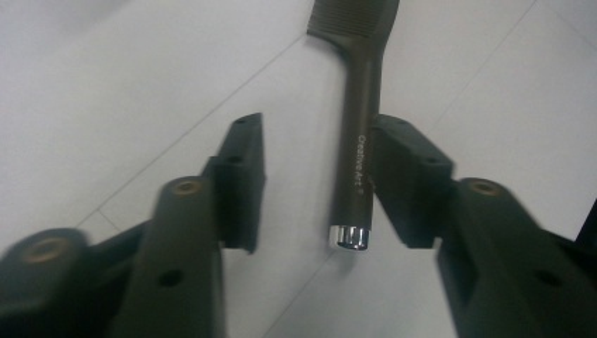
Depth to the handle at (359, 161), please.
Around 0.146 m
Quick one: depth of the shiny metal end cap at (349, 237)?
Around 0.136 m
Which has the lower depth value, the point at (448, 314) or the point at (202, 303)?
The point at (202, 303)
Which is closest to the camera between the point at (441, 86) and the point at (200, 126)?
The point at (200, 126)
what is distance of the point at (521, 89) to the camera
Around 0.200 m
